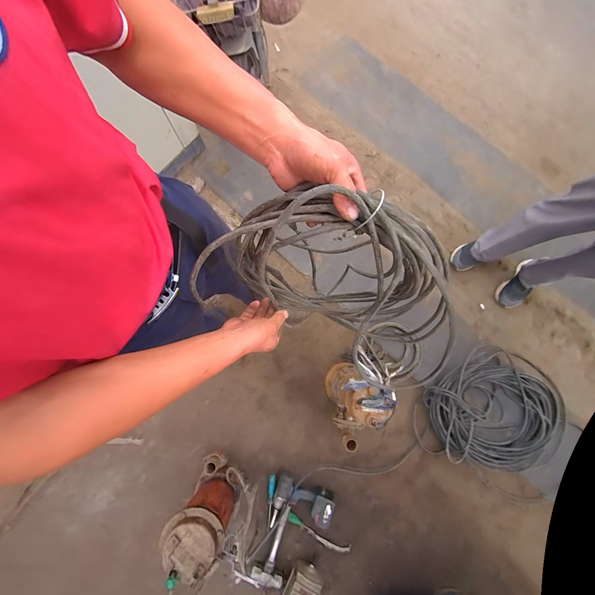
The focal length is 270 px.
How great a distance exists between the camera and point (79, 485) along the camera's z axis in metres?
1.157

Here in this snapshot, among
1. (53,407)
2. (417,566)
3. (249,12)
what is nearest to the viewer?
(53,407)

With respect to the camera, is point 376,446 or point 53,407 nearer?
point 53,407

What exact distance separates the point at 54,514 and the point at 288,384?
106.3 cm

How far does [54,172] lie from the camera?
0.193 meters

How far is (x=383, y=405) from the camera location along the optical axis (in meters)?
0.769

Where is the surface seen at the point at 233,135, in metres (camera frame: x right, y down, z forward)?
(-0.074, -0.187, 0.316)

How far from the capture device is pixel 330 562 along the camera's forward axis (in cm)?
111.3

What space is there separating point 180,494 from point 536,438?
1.443m

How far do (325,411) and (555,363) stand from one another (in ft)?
3.328

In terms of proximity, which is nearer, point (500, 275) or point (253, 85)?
point (253, 85)

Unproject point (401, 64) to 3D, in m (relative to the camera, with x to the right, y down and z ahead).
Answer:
(0.593, -1.331, 1.563)

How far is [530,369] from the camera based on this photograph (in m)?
1.195

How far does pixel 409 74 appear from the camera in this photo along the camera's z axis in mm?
1556

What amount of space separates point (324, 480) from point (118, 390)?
1.108 m

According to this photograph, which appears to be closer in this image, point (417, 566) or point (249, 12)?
point (249, 12)

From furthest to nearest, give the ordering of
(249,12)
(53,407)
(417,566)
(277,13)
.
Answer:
(277,13), (417,566), (249,12), (53,407)

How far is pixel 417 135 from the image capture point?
155.6 cm

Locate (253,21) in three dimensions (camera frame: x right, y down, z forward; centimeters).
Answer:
(-16.9, -105.6, 104.7)

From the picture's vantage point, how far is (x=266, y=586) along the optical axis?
1091mm

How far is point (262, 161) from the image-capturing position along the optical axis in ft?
1.046

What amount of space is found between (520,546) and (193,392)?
4.851ft

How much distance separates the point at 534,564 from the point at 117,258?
1.735 metres
